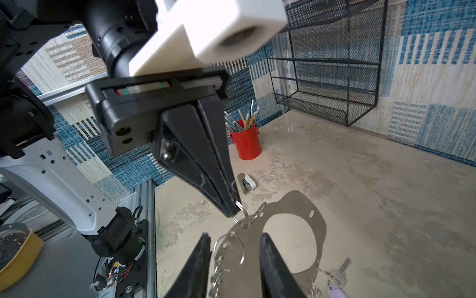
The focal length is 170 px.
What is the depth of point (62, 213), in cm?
33.0
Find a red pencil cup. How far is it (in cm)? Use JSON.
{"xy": [245, 139], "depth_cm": 57.7}
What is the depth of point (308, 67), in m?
0.651
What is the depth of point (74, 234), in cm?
60.1
